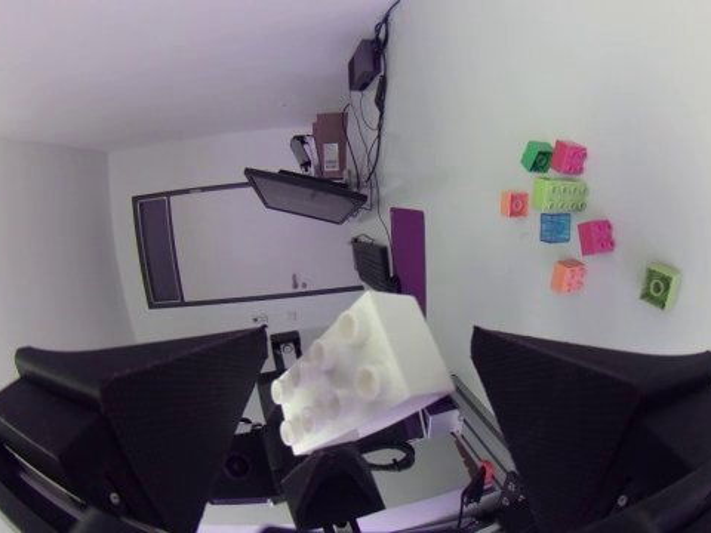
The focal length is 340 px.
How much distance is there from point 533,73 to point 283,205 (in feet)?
3.784

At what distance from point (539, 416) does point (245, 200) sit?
2884mm

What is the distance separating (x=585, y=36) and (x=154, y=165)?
3050 mm

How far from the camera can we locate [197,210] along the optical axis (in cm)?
265.0

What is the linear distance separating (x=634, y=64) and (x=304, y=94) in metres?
1.742

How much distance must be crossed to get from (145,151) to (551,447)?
3176 mm

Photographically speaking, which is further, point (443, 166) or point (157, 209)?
point (157, 209)

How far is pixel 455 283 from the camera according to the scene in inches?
24.16

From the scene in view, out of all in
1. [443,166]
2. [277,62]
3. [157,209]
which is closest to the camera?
[443,166]

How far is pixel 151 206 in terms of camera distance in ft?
8.353

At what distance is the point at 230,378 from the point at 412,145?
2.445 feet

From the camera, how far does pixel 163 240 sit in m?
2.643

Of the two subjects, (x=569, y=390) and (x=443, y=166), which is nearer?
(x=569, y=390)

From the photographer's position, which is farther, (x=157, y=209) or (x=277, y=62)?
(x=157, y=209)

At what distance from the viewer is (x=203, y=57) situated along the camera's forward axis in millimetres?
936

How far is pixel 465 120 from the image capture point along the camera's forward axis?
497mm

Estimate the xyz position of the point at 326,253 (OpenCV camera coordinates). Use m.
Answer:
(-0.255, -0.110, 2.975)

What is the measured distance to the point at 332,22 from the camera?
0.814 metres

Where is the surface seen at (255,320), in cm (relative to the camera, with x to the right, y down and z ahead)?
(-91.7, 49.9, 298.1)

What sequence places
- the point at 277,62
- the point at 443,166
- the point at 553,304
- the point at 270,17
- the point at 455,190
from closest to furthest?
the point at 553,304, the point at 455,190, the point at 443,166, the point at 270,17, the point at 277,62

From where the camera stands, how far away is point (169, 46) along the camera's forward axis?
2.553ft

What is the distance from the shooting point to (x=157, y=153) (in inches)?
95.91

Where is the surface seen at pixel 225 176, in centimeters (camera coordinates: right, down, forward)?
(-109.9, -74.0, 262.7)
